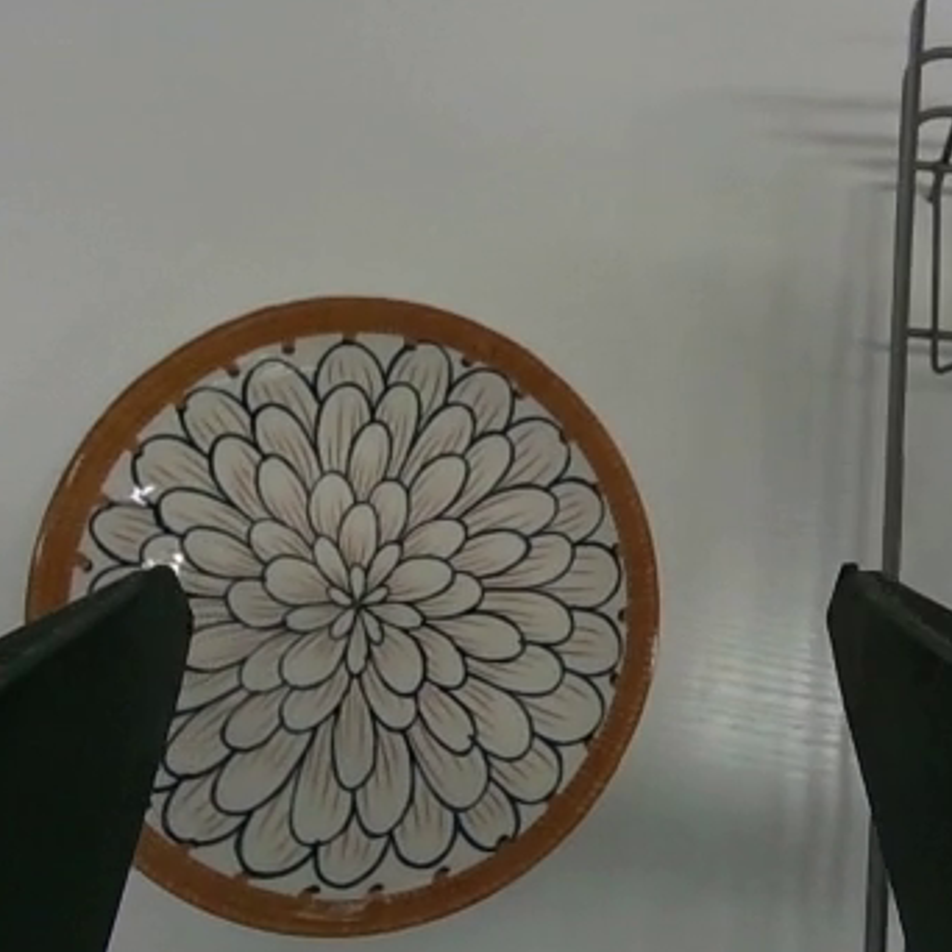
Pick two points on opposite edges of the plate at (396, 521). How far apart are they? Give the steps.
Actual size: about 20.5 cm
Opposite edges: (235, 320), (480, 897)
Apparent size = sqrt((480 - 235)^2 + (897 - 320)^2) = 627 px
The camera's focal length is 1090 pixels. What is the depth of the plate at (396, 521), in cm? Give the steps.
Distance from the camera = focal length * actual size / apparent size = 1090 * 20.5 / 627 = 35.6 cm
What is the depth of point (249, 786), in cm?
36.2
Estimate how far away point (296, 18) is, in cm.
43.0
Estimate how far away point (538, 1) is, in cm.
42.7
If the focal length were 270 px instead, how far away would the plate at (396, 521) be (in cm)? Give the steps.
Distance from the camera = focal length * actual size / apparent size = 270 * 20.5 / 627 = 8.8 cm
